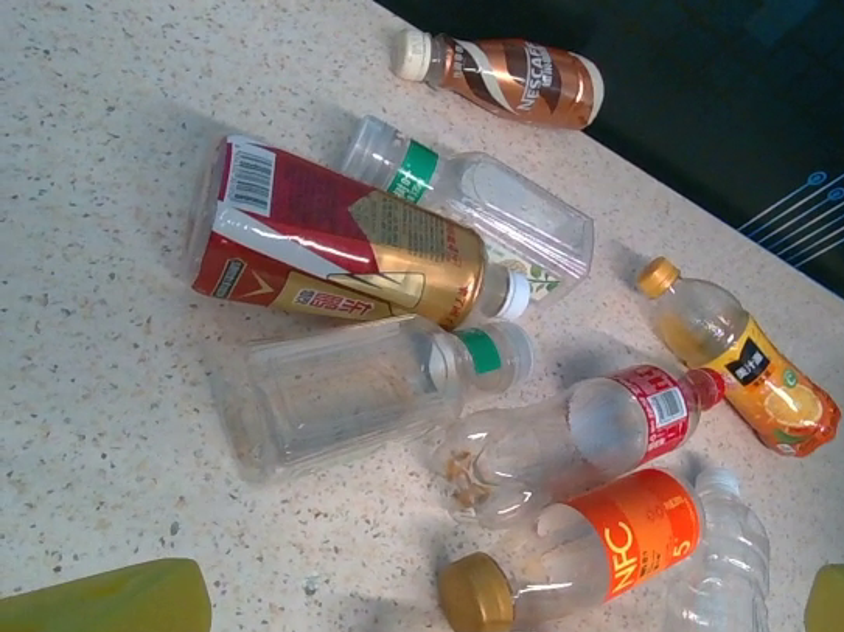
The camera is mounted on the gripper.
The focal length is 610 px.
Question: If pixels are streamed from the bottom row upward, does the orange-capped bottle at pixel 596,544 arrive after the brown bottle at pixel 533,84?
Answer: no

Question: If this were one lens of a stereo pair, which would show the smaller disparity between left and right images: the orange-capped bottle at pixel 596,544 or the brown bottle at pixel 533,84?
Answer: the brown bottle

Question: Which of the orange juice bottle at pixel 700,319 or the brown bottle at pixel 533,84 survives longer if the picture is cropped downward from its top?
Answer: the orange juice bottle

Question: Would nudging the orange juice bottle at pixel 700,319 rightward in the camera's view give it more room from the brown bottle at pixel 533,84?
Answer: yes

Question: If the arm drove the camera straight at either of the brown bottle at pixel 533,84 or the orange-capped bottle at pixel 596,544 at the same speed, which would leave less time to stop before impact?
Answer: the orange-capped bottle

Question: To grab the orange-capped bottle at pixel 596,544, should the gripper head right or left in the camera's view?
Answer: right

